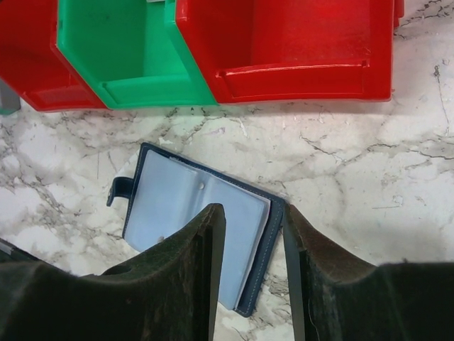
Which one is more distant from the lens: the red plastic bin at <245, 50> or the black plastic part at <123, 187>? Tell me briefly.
The black plastic part is further away.

